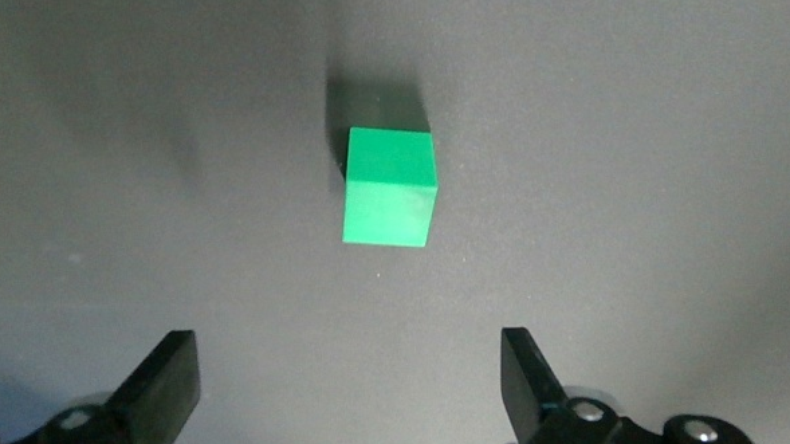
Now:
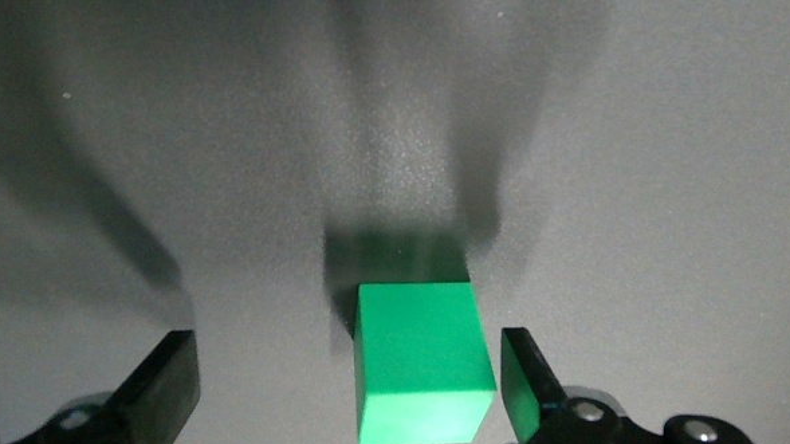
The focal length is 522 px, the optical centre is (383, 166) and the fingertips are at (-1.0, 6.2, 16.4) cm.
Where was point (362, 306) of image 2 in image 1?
[351, 138]
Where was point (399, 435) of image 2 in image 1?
[372, 226]
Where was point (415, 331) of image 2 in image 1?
[386, 154]
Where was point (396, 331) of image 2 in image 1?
[374, 153]
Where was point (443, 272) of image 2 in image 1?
[410, 121]
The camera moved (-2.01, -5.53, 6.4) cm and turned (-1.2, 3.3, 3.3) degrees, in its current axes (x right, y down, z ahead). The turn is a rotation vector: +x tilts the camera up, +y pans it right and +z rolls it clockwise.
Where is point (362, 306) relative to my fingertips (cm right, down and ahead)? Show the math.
Same point in image 1: (351, 138)
Lens distortion: small
Without the rotation = (351, 138) rotated by (1.2, -3.3, -3.3) degrees = (319, 130)
Parallax in y = 130 − 306 = -176 px
Pixels from centre = 130 − 166 = -36 px
Depth = (focal length × move down − pixels from centre × move ahead) / parallax = (522 × (-5.53) − (-36) × 6.4) / (-176) = (-2886.66 − (-230.4)) / (-176) = -2656.26 / (-176) = 15.1 cm
Right of the camera = (x − centre x) × depth / focal length = (362 − 383) × 15.1 / 522 = -0.6 cm
Down from the camera = (y − centre y) × depth / focal length = (306 − 166) × 15.1 / 522 = 4.0 cm
Offset = (right, down, depth) − fingertips = (-0.6, 4.0, 15.1) − (-1.0, 6.2, 16.4) = (0.4, -2.2, -1.3) cm
Between the fingers? no
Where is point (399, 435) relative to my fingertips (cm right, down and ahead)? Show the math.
Same point in image 1: (372, 226)
Lens distortion: small
Without the rotation = (372, 226) rotated by (1.2, -3.3, -3.3) degrees = (345, 216)
Parallax in y = 216 − 435 = -219 px
Pixels from centre = 216 − 166 = 50 px
Depth = (focal length × move down − pixels from centre × move ahead) / parallax = (522 × (-5.53) − 50 × 6.4) / (-219) = (-2886.66 − 320) / (-219) = -3206.66 / (-219) = 14.6 cm
Right of the camera = (x − centre x) × depth / focal length = (399 − 383) × 14.6 / 522 = 0.4 cm
Down from the camera = (y − centre y) × depth / focal length = (435 − 166) × 14.6 / 522 = 7.5 cm
Offset = (right, down, depth) − fingertips = (0.4, 7.5, 14.6) − (-1.0, 6.2, 16.4) = (1.4, 1.3, -1.8) cm
Between the fingers? maybe
